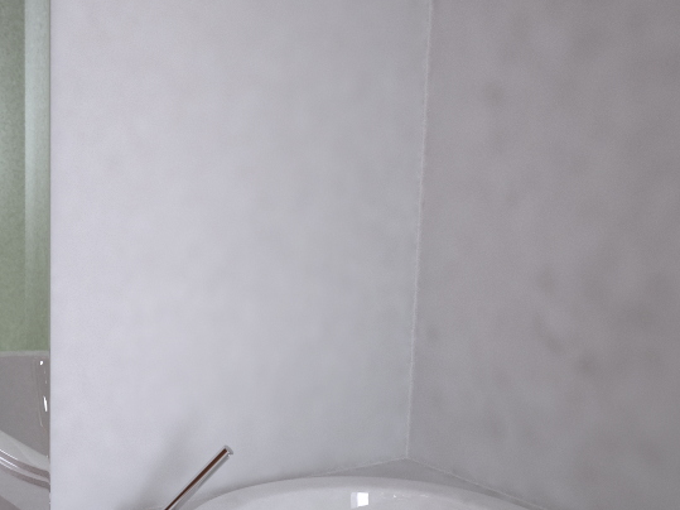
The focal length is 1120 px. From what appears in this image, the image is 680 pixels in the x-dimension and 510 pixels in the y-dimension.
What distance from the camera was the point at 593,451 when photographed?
8.34 ft

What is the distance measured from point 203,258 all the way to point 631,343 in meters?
0.96

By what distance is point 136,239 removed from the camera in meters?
2.41

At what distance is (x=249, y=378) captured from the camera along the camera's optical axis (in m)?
2.65

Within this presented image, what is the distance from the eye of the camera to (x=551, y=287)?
2616 millimetres

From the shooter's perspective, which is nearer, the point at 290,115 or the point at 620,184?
the point at 620,184

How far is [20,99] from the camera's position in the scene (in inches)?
86.0

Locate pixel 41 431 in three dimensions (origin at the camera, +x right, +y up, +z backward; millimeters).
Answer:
(-624, -367, -2286)

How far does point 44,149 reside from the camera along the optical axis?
2228mm

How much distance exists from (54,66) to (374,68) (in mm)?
854

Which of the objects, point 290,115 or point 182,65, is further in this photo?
point 290,115

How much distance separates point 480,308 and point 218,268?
67 cm

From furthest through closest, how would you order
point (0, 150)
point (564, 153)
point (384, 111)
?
point (384, 111) → point (564, 153) → point (0, 150)

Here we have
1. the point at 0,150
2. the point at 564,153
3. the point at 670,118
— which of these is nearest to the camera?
the point at 0,150

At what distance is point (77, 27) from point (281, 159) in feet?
1.94

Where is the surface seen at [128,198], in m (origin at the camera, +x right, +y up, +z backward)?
(-0.46, 0.12, -2.39)

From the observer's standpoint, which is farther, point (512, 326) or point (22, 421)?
point (512, 326)

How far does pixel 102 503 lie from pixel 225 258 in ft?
2.02

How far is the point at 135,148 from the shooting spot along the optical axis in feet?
7.83

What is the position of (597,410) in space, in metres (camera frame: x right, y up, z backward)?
(0.57, -0.35, -2.53)

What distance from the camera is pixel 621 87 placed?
8.05ft

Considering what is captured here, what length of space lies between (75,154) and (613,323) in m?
1.21

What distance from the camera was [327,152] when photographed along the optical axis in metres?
2.72
